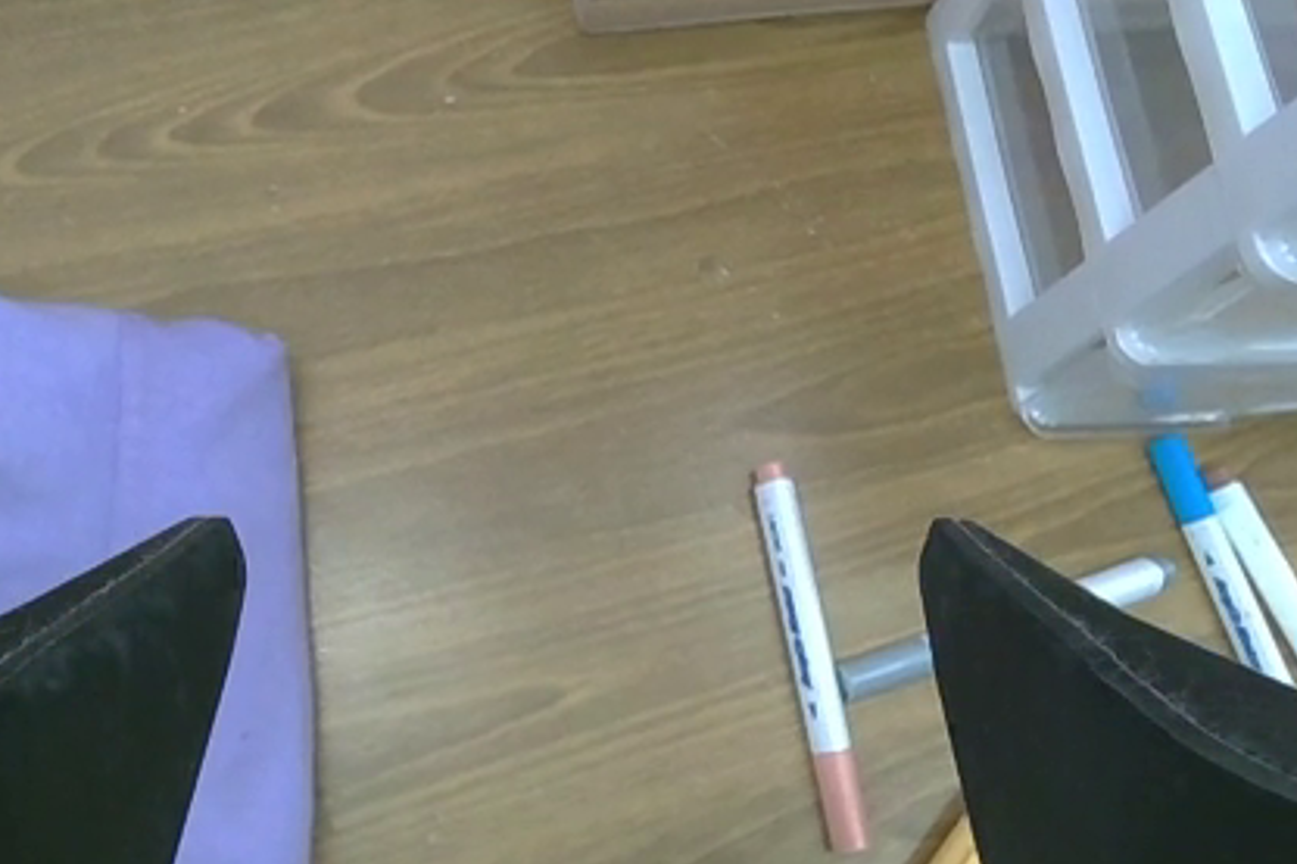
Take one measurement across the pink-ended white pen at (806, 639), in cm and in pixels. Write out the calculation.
Real size ≈ 12.2 cm
Opposite edges: (768, 464), (853, 851)
Size in pixels = √((853 − 768)² + (851 − 464)²) = 396 px
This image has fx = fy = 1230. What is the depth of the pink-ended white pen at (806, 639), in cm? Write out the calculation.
Distance = focal length × real size / size in pixels = 1230 × 12.2 / 396 = 37.9 cm
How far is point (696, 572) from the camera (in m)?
0.394
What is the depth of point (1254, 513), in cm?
41.7
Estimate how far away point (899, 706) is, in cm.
39.2
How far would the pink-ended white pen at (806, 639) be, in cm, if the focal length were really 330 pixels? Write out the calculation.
Distance = focal length × real size / size in pixels = 330 × 12.2 / 396 = 10.2 cm
